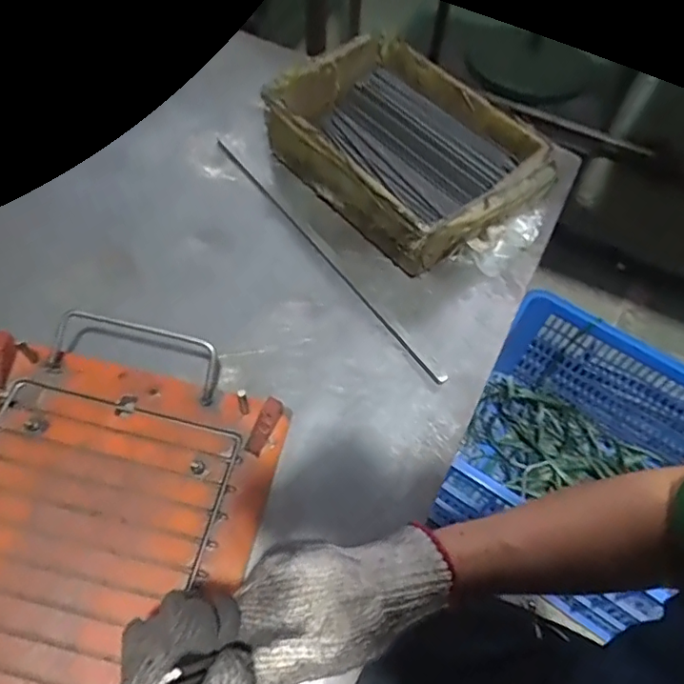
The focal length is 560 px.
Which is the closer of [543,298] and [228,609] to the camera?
[228,609]

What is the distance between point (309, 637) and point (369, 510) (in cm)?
14.5

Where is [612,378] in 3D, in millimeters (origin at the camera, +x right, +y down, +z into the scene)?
(543, 74, 1127)

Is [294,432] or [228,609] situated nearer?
[228,609]

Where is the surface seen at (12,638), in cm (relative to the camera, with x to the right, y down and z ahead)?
(-21.0, 18.9, 35.7)

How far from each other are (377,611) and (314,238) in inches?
14.19

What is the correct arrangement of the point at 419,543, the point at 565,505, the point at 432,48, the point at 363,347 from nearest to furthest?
the point at 419,543
the point at 565,505
the point at 363,347
the point at 432,48

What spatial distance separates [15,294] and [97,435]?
17.9 cm

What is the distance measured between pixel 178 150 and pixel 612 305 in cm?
124.4

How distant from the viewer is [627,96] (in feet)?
5.482

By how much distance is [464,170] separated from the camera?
1.898 feet

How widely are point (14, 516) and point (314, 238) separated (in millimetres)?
343

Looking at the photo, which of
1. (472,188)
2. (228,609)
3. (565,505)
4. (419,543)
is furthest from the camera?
(472,188)

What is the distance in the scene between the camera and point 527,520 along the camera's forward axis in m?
0.353

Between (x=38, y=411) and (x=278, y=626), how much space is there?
10.65 inches

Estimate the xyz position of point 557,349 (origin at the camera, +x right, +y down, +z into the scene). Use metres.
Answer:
(0.445, 0.015, 1.155)

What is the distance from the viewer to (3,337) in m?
0.439

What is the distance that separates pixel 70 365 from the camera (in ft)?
1.502

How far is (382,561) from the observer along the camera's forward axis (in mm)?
317

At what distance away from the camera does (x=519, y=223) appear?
1.846ft

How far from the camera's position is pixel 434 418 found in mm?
471

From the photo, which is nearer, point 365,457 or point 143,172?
point 365,457

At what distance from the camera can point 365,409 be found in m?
0.467
